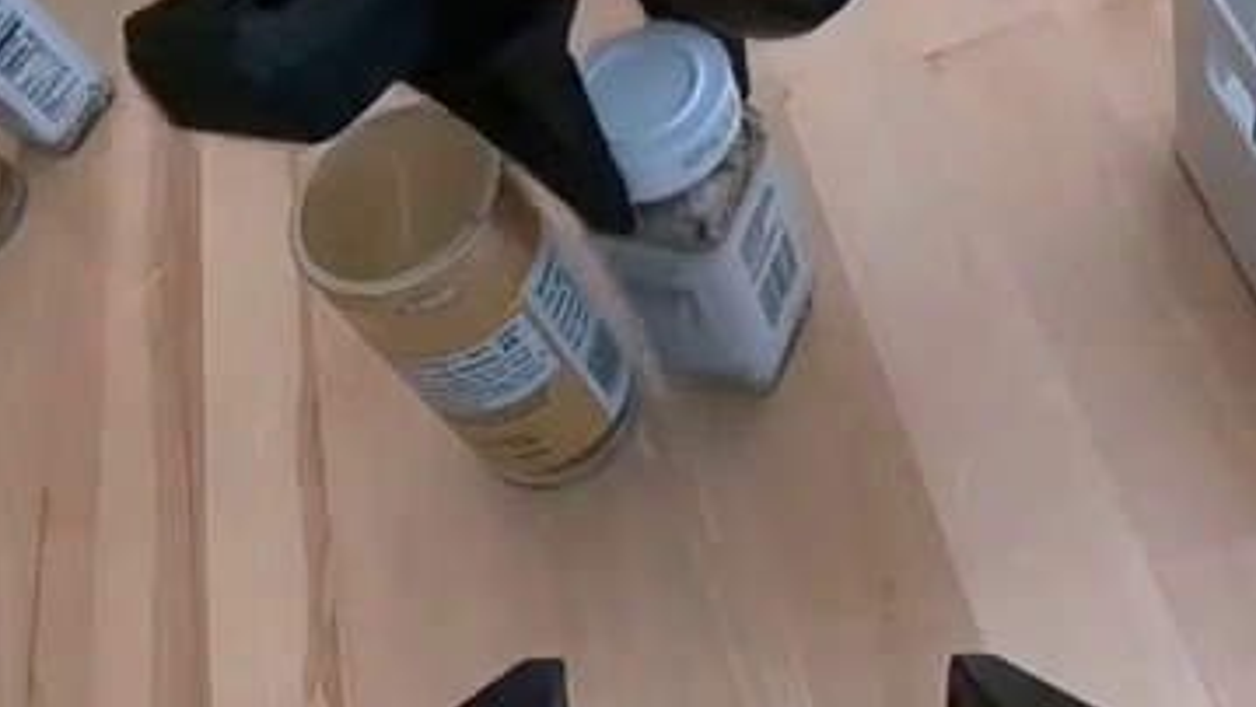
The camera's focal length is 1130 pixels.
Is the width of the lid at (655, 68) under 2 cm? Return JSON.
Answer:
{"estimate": false}
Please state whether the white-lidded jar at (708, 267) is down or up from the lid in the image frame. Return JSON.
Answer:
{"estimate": "down"}
